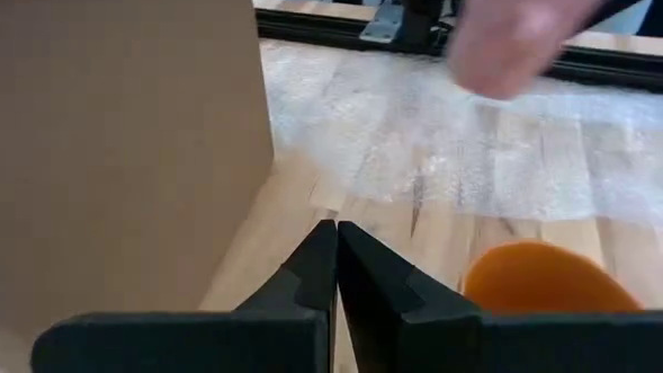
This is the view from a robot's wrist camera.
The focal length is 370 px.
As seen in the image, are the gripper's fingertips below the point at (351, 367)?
No.
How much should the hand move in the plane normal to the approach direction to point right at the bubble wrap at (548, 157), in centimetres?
25.4 centimetres to the right, 6.2 centimetres down.
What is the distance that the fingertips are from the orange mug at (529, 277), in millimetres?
Approx. 168 millimetres.
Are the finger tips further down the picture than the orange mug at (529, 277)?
No.
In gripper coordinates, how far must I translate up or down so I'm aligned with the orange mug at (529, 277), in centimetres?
7.6 centimetres down.
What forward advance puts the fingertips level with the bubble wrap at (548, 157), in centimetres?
Approx. 28.2 centimetres.
